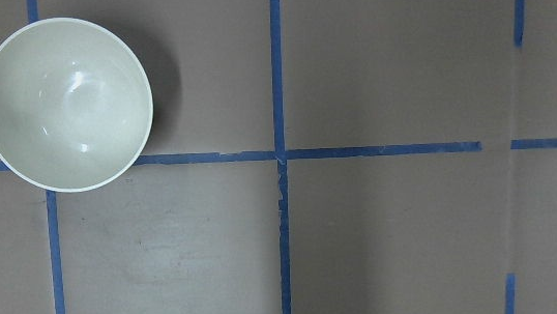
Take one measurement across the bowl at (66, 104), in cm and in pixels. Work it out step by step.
True size ~ 15.5 cm
Edges: (66, 18), (66, 191)
Apparent size = 191 - 18 = 173 px
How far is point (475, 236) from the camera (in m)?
0.518
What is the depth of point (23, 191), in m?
0.508
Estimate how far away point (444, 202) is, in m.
0.512
